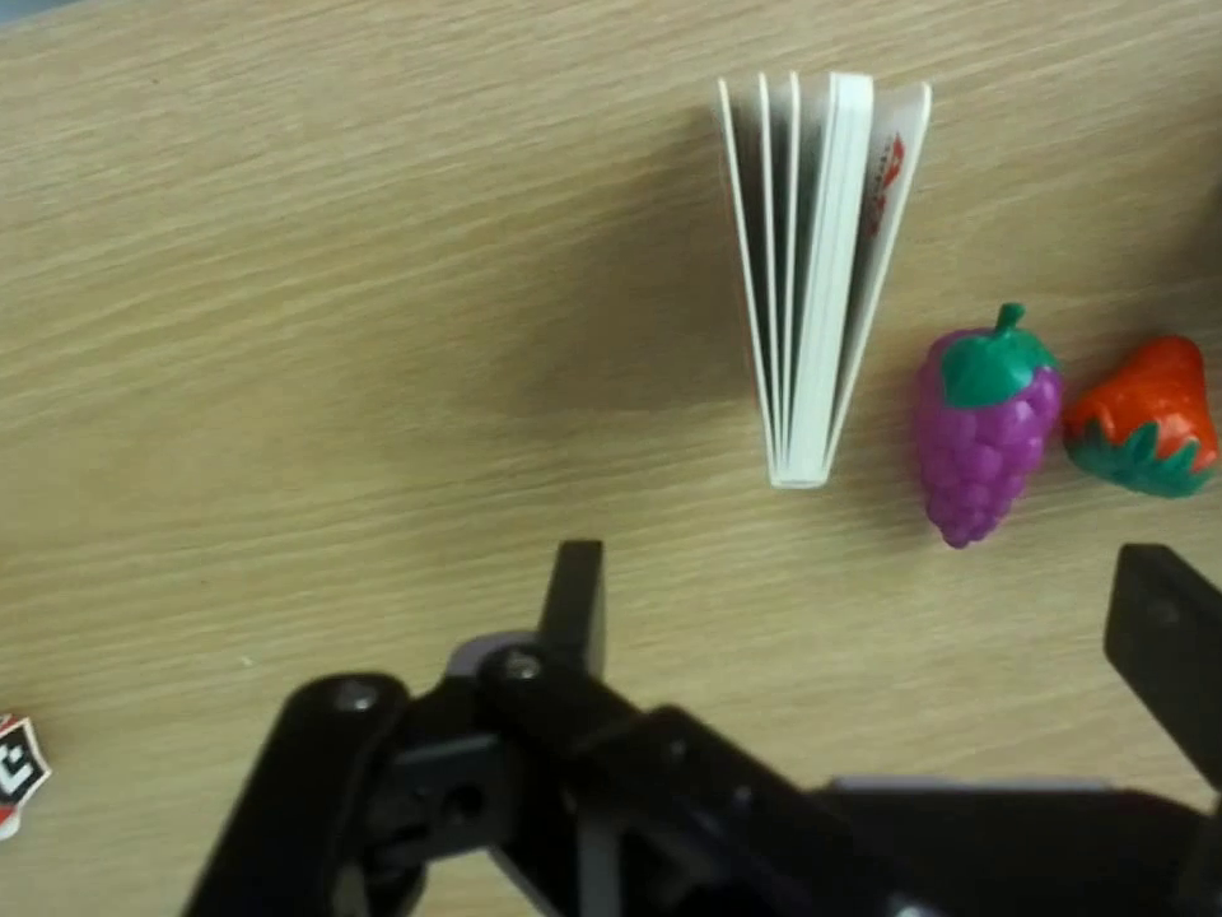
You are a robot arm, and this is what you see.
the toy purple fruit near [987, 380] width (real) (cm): 4.1
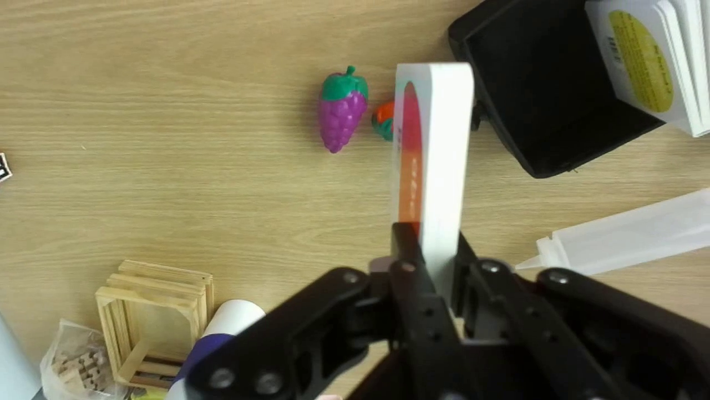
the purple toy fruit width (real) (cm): 4.0
